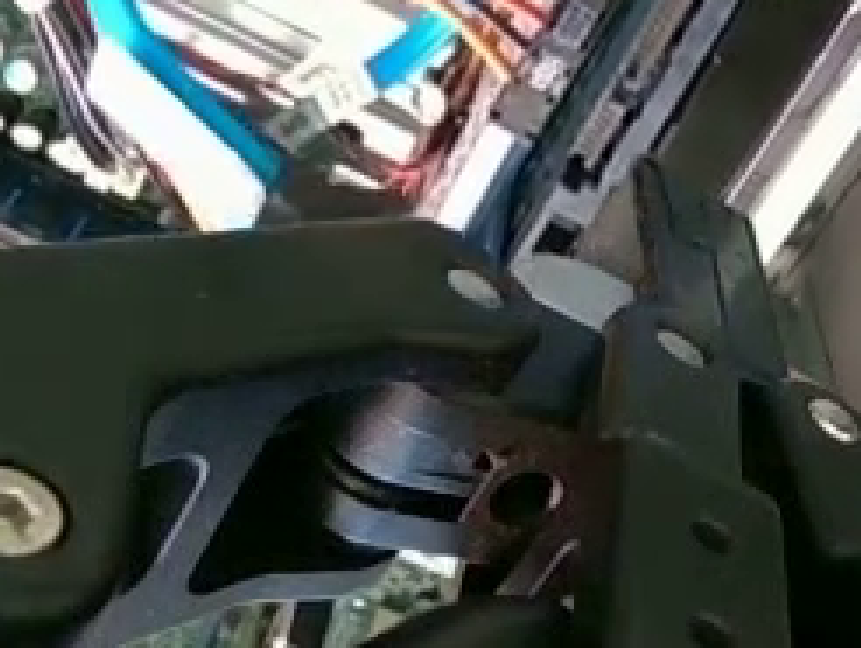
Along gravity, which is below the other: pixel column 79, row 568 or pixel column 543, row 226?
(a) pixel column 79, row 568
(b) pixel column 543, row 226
b
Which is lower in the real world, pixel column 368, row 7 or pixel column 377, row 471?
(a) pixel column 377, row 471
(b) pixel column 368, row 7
b
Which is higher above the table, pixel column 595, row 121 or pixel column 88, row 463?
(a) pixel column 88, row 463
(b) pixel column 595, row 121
a
